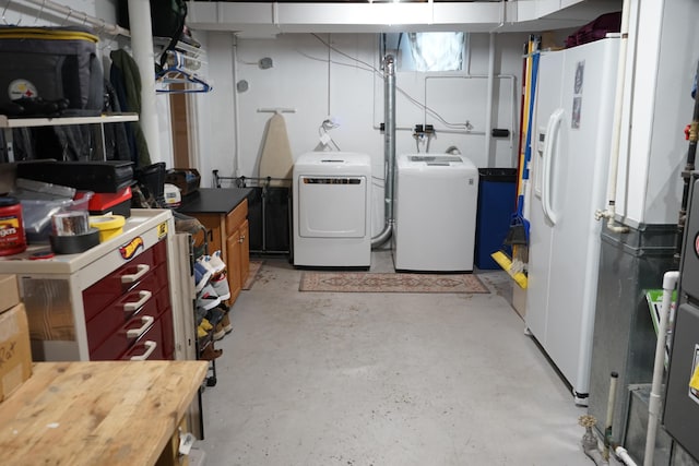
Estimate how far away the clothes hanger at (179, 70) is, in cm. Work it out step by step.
Edges: (156, 89), (212, 89)
Real span ≈ 37.6 cm
Apparent span = 212 - 156 = 56 px
Focal length ≈ 570 px
Depth = focal length · real span / apparent span = 570 · 37.6 / 56 = 382.7 cm
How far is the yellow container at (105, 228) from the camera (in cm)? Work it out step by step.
Edges: (89, 222), (125, 222)
Real span ≈ 12.4 cm
Apparent span = 125 - 89 = 36 px
Depth = focal length · real span / apparent span = 570 · 12.4 / 36 = 196.3 cm
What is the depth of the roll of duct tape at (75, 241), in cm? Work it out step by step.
Edges: (50, 246), (100, 238)
Real span ≈ 15.1 cm
Apparent span = √((100 - 50)² + (246 - 238)²) = 51 px
Depth = focal length · real span / apparent span = 570 · 15.1 / 51 = 168.8 cm
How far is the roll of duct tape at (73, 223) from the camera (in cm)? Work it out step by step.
Edges: (51, 223), (89, 223)
Real span ≈ 11.4 cm
Apparent span = 89 - 51 = 38 px
Depth = focal length · real span / apparent span = 570 · 11.4 / 38 = 171.0 cm
